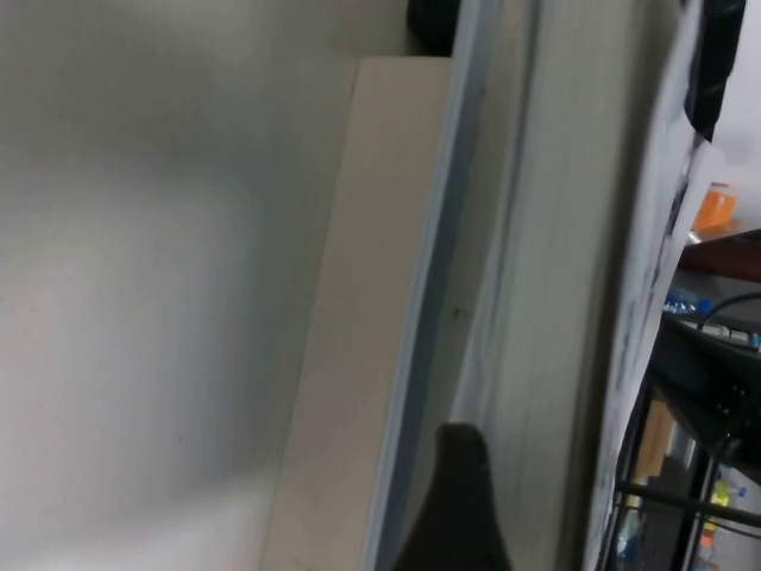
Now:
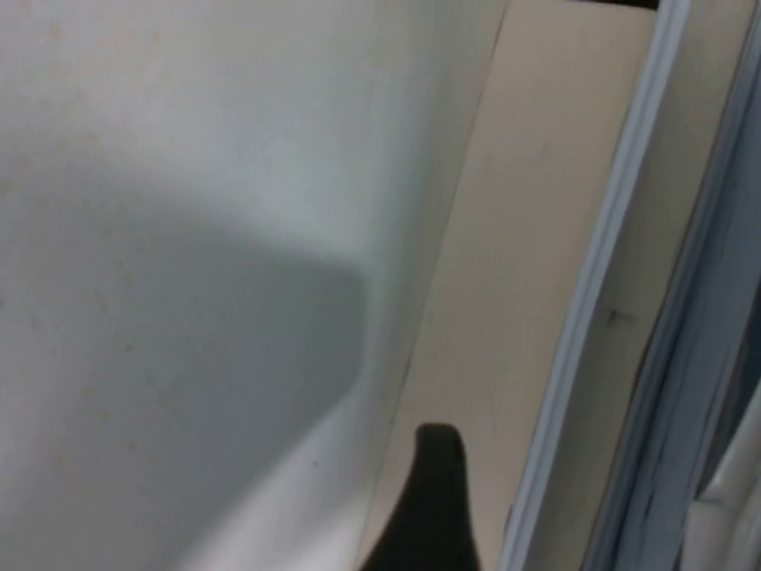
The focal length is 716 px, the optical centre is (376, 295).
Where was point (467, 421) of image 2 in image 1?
[345, 408]
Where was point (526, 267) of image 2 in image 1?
[383, 275]
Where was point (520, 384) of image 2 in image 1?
[383, 374]
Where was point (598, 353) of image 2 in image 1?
[448, 344]
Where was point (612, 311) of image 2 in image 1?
[456, 308]
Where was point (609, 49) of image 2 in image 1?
[435, 92]
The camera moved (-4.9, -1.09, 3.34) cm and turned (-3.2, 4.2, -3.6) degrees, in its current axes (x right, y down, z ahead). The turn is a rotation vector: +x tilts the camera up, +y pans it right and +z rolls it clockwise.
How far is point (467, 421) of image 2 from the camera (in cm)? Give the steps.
Match in image 1: (345, 408)
Lens distortion: small
Without the rotation = (345, 408) rotated by (3.2, -4.2, 3.6) degrees = (287, 364)
Parallax in x = 287 - 467 = -180 px
Pixels from centre = 287 - 376 = -89 px
Depth = (focal length * move right - pixels from centre * move ahead) / parallax = (716 * (-4.9) - (-89) * 3.34) / (-180) = (-3508.4 - (-297.26)) / (-180) = -3211.14 / (-180) = 17.8 cm
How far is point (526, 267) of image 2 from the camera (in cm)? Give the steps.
Match in image 1: (383, 275)
Lens distortion: small
Without the rotation = (383, 275) rotated by (3.2, -4.2, 3.6) degrees = (333, 234)
Parallax in x = 333 - 526 = -193 px
Pixels from centre = 333 - 376 = -43 px
Depth = (focal length * move right - pixels from centre * move ahead) / parallax = (716 * (-4.9) - (-43) * 3.34) / (-193) = (-3508.4 - (-143.62)) / (-193) = -3364.78 / (-193) = 17.4 cm
